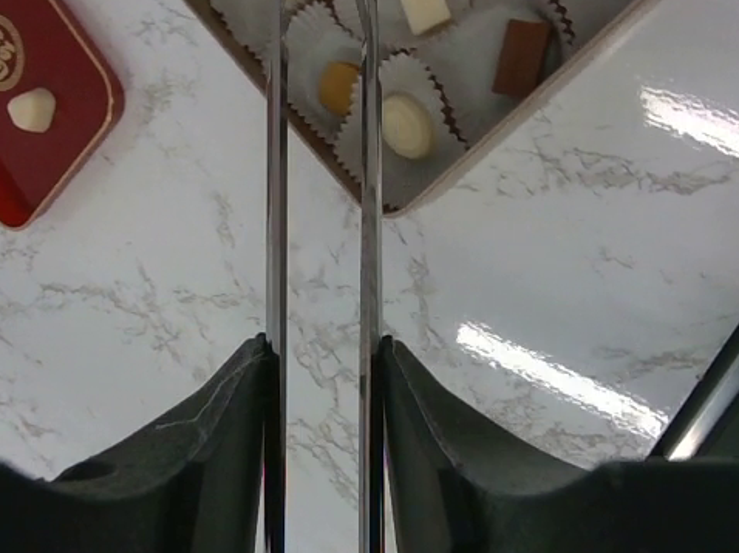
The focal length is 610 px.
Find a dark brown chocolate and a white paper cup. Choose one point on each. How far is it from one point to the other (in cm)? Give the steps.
Dark brown chocolate: at (527, 37), depth ≈ 29.2 cm
White paper cup: at (404, 76), depth ≈ 32.2 cm
Offset across the image ≈ 5.7 cm
Depth offset = 32.2 - 29.2 = 3.0 cm
Total distance = sqrt(offset across the image^2 + depth offset^2) = sqrt(5.7^2 + 3.0^2) = 6.4 cm
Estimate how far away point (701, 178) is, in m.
0.294
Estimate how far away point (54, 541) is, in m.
0.042
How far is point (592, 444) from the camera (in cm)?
34.7
